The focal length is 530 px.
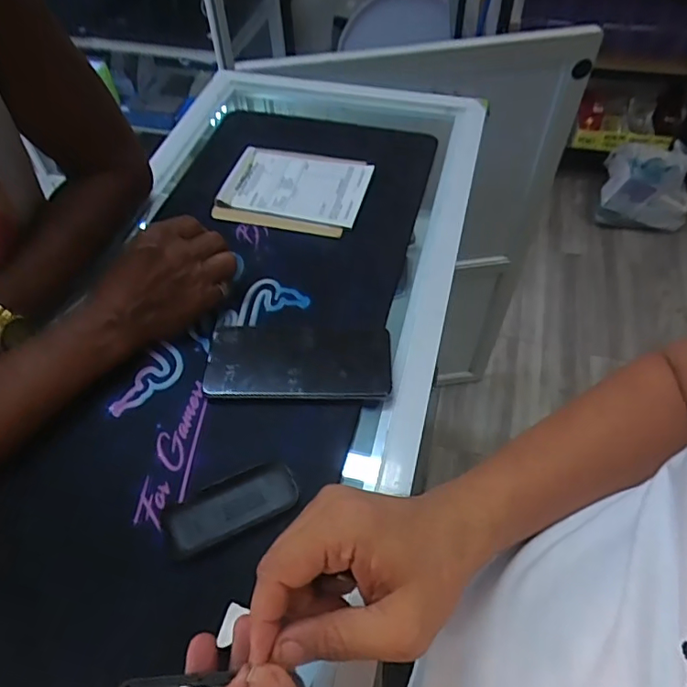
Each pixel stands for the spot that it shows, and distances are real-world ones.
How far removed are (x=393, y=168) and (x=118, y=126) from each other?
0.319 m

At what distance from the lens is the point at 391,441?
1.525 feet

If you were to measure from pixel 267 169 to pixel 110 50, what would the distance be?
1.549 m

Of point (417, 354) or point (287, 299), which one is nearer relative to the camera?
point (417, 354)

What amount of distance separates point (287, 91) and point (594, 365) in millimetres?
1317

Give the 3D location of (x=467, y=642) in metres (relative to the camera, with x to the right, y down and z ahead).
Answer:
(0.073, 0.175, 0.311)

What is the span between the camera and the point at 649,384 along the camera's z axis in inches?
14.99

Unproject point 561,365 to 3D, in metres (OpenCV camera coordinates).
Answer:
(0.685, 0.070, 1.669)

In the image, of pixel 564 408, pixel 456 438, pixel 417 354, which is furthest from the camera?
pixel 456 438

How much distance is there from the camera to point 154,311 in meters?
0.493

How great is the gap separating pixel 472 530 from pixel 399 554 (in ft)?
0.169

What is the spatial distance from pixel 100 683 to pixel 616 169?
2.343m

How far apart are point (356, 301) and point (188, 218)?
0.184 m

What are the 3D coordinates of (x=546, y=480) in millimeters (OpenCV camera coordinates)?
(127, 86, 334)

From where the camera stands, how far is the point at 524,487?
1.073ft

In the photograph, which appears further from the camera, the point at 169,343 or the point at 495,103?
the point at 495,103

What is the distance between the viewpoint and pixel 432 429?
61.66 inches

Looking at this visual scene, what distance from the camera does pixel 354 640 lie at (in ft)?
0.864

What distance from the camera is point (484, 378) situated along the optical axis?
1.684 m

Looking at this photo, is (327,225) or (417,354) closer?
(417,354)

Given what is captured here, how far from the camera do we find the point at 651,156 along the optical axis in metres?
1.949

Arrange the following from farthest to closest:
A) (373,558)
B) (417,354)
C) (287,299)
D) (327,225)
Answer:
(327,225)
(287,299)
(417,354)
(373,558)

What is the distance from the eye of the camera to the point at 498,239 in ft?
4.205
